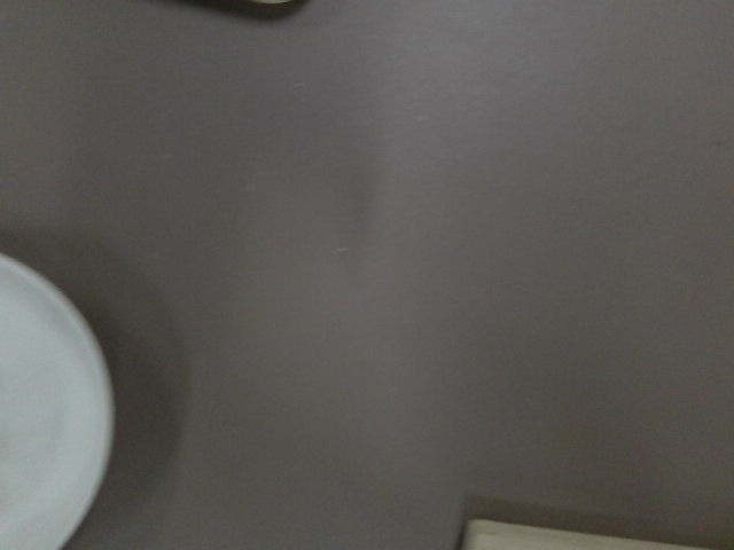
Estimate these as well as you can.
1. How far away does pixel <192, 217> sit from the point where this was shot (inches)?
It's 12.5 inches away.
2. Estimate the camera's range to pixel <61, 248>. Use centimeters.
Pixel <61, 248> sits about 30.9 centimeters away.
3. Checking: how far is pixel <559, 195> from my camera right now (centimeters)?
Somewhere near 33.6 centimeters.
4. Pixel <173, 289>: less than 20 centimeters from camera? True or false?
False.
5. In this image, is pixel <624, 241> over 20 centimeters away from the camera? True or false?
True.
